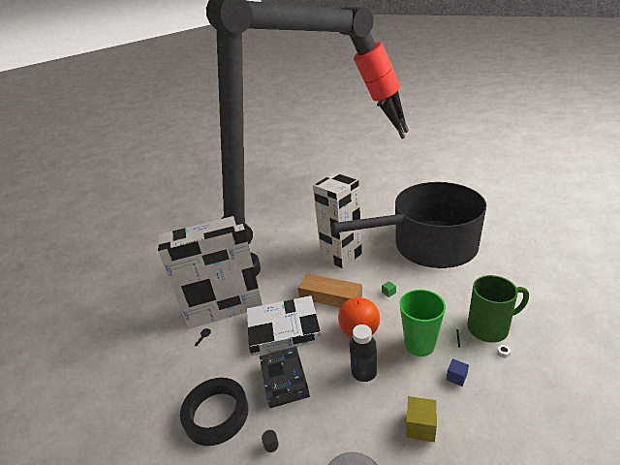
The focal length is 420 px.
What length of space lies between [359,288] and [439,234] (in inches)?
8.09

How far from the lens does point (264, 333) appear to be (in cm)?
79.6

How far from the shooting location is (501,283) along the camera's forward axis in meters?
0.757

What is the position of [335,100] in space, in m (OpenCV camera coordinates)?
(0.126, -0.649, 2.041)

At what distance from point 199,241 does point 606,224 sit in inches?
37.55

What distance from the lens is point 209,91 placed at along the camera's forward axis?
2435 mm

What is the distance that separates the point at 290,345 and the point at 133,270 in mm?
503

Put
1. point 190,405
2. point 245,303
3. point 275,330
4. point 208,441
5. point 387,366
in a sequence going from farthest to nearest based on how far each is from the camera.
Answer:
1. point 245,303
2. point 275,330
3. point 387,366
4. point 190,405
5. point 208,441

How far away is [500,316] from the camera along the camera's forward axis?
71.8 cm

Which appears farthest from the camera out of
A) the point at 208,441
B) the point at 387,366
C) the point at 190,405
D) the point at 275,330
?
the point at 275,330

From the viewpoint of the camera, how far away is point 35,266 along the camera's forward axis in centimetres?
111.6

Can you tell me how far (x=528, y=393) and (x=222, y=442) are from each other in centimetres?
49.3

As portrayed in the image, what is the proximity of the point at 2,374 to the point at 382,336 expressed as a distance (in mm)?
747

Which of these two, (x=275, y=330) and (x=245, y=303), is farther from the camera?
(x=245, y=303)

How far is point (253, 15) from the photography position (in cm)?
74.2

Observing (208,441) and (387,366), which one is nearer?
(208,441)

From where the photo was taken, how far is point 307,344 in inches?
31.34

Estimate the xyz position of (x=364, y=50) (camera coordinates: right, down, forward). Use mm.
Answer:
(128, -423, 969)

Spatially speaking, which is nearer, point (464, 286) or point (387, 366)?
point (387, 366)

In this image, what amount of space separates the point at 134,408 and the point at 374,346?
0.429 meters

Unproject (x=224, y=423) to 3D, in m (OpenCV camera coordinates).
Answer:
(-0.135, 0.301, 0.653)

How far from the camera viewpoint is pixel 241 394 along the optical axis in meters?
0.694

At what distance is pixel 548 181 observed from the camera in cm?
119.7
